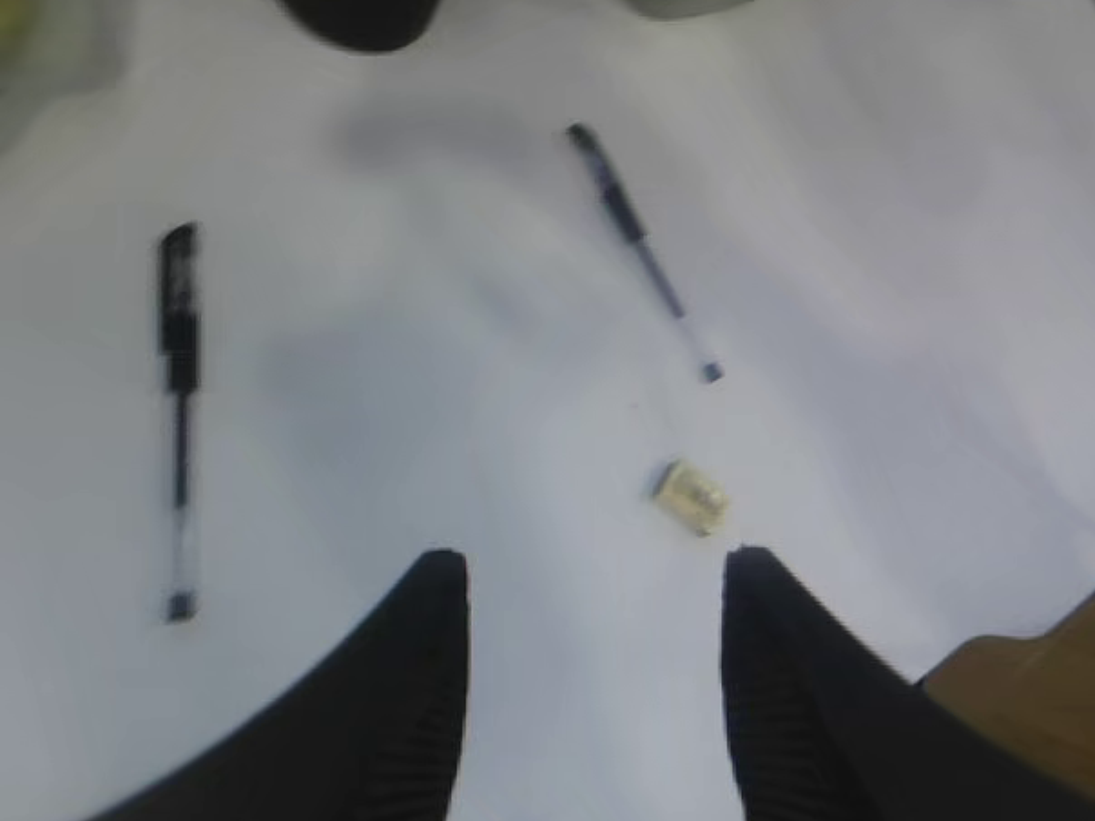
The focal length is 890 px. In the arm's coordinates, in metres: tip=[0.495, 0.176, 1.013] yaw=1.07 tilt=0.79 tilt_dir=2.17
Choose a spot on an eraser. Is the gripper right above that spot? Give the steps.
Eraser: at (691, 497)
Spot straight below the gripper: (313, 653)
Gap right in the picture ~ 0.168 m
Gap up in the picture ~ 0.072 m
Picture right, in the arm's axes = (cos(yaw), sin(yaw)) = (cos(1.07), sin(1.07)) = (0.480, 0.877)
Picture up, in the arm's axes = (-sin(yaw), cos(yaw)) = (-0.877, 0.480)
Move = gap right * picture right + gap up * picture up = 0.168 * (0.480, 0.877) + 0.072 * (-0.877, 0.480) = (0.017, 0.182) m
Target = tip + move = (0.495, 0.176) + (0.017, 0.182) = (0.512, 0.358) m
Distance to move = sqrt(0.017**2 + 0.182**2) = 0.183 m
Lined up (within 0.02 m)? 0.183 >= 0.02, so no
